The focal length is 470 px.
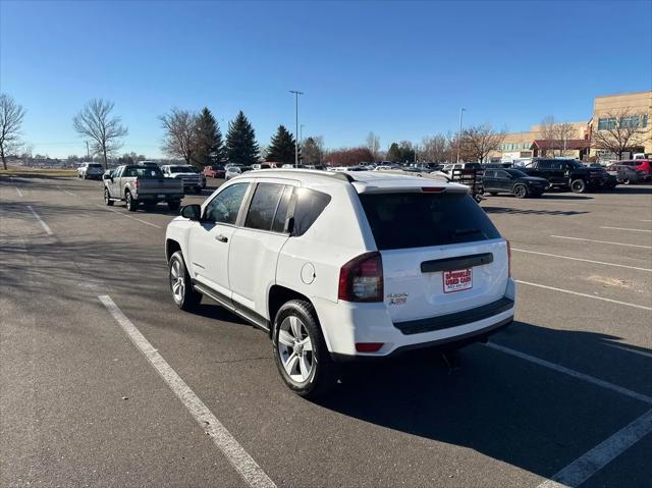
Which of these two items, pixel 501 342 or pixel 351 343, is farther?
pixel 501 342

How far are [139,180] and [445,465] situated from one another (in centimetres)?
1864

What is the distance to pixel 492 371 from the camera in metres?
4.32

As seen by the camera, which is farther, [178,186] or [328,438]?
[178,186]

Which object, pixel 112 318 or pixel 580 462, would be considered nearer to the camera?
pixel 580 462

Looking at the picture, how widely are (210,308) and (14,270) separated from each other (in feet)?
15.0

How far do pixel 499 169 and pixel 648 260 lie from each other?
63.0 ft

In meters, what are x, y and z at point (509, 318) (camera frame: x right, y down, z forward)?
(1.56, 0.63, 3.96)

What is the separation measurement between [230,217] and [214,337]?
52.8 inches

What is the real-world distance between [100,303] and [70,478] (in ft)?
13.0

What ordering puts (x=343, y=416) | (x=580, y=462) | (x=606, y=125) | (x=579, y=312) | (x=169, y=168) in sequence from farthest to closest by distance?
(x=606, y=125) → (x=169, y=168) → (x=579, y=312) → (x=343, y=416) → (x=580, y=462)

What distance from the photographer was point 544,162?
30.5m

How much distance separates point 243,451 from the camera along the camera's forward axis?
3.07 m

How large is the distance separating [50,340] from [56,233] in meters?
9.28

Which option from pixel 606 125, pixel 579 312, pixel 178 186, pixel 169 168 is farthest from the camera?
pixel 606 125

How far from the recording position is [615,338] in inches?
203

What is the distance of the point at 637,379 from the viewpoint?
164 inches

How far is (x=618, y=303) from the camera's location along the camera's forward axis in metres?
6.54

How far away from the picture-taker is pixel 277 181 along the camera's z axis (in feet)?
14.4

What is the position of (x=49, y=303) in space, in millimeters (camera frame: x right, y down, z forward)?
(-3736, 798, 6328)

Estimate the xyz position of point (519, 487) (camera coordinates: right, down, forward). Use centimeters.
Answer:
(114, 143, 276)

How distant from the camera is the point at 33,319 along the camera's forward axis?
5.65m

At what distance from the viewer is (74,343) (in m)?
4.89
